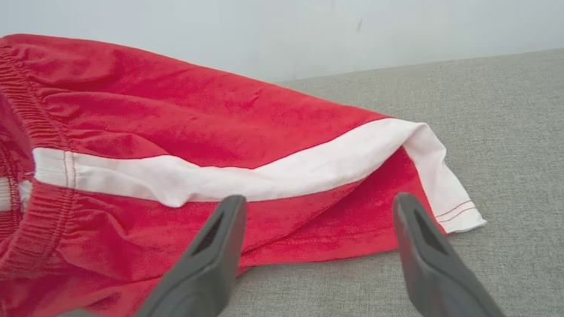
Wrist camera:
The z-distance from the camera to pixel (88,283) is 22 cm.
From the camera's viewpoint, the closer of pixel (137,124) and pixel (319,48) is pixel (137,124).
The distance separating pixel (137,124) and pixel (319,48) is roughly 40 cm.
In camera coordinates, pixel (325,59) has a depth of 57 cm.
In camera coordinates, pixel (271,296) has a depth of 21 cm.
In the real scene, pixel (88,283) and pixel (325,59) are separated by 45 cm, point to point.
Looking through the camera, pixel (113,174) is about 21 cm away.
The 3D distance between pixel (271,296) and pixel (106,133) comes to 13 cm.
